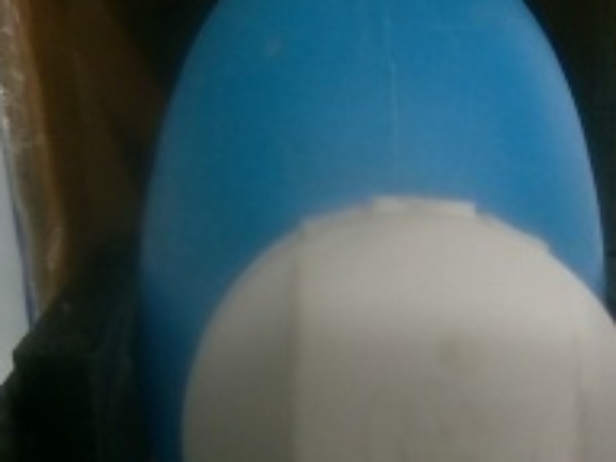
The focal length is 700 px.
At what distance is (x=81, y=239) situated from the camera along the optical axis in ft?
0.336

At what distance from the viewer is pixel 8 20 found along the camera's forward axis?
0.338 ft

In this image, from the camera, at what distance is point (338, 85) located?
0.236ft

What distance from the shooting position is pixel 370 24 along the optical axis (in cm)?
7.6

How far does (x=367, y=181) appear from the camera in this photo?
67 mm

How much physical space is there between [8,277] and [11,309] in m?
0.013

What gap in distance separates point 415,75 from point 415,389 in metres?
0.035

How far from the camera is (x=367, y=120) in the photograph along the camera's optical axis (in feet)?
0.229

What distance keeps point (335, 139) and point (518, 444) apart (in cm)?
3.3

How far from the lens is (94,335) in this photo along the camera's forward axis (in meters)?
0.072

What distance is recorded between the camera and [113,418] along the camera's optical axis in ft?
0.236

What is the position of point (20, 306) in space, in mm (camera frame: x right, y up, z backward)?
(-118, -31, -280)

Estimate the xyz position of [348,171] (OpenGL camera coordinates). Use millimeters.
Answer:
(4, 6, -67)

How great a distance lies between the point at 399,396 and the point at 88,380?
0.032 metres
